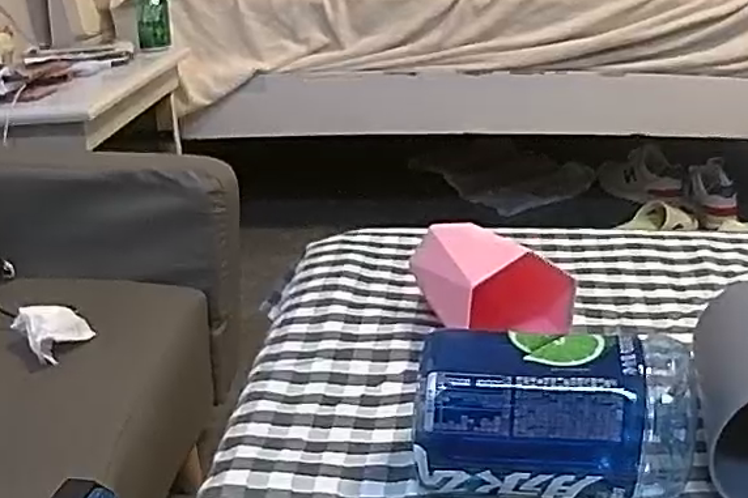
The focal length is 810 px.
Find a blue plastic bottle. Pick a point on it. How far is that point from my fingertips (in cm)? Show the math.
Where the fingertips would meet: at (458, 470), depth ≈ 13.1 cm
Blue plastic bottle: at (581, 416), depth ≈ 30.0 cm
Forward = object depth - fingertip depth = 30.0 - 13.1 = 16.9 cm
Right of the fingertips ≈ 4.6 cm
Down from the fingertips ≈ 2.4 cm
Total distance = √(forward² + right² + down²) = √(16.9² + 4.6² + 2.4²) = 17.7 cm
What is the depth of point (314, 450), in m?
0.36
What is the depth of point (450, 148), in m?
2.18
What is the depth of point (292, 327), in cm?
46.1
